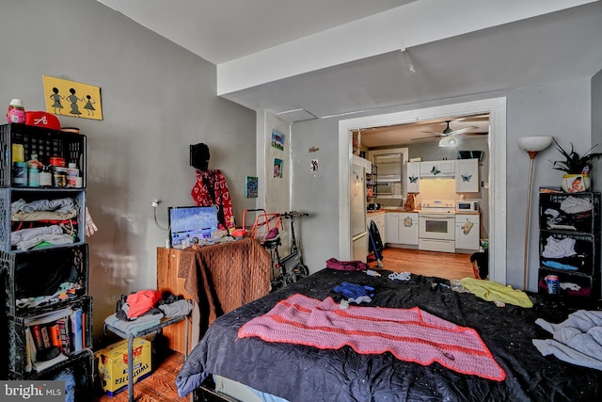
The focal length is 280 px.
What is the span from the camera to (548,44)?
6.72 feet

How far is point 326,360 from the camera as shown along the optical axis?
3.91 ft

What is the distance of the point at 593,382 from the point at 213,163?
3.11m

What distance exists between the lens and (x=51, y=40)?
6.07ft

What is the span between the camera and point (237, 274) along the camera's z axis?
103 inches

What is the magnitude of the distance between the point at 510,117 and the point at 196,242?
10.8ft

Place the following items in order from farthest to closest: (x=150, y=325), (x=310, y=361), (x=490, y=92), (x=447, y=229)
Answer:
(x=447, y=229), (x=490, y=92), (x=150, y=325), (x=310, y=361)

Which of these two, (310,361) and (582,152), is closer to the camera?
(310,361)

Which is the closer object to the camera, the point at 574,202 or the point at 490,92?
the point at 574,202

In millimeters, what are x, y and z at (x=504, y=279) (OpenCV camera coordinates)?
(2099, 805, 2873)

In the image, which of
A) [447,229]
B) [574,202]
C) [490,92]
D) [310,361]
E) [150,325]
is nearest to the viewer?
[310,361]

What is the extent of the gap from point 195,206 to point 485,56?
2.80 meters

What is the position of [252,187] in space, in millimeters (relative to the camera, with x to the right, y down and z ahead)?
(-624, -170, 3592)

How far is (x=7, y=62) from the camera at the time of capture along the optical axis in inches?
66.0

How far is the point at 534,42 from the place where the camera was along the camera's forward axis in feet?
6.64

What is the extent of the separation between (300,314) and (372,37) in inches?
83.4

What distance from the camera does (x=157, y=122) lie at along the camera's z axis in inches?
97.7

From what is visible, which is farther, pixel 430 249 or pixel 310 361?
pixel 430 249

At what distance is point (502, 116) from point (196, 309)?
343 cm

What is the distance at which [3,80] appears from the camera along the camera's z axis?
1.66 meters

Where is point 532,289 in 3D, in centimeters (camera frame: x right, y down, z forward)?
(231, 88, 278)

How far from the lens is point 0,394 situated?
4.75 feet

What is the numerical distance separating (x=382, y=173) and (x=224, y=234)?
17.0 ft
